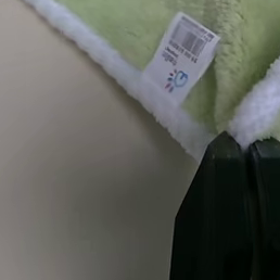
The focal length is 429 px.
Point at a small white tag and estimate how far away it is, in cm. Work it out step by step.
Pixel: (184, 55)
Edges: (160, 93), (201, 25)
Span in the image = sqrt((201 - 160)**2 + (93 - 25)**2) = 79 px
Physical span ~ 3.0 cm
Depth = focal length * physical span / span in the image = 429 * 3.0 / 79 = 16.3 cm
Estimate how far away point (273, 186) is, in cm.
8.9
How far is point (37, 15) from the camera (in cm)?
20.9
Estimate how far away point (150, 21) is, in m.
0.172
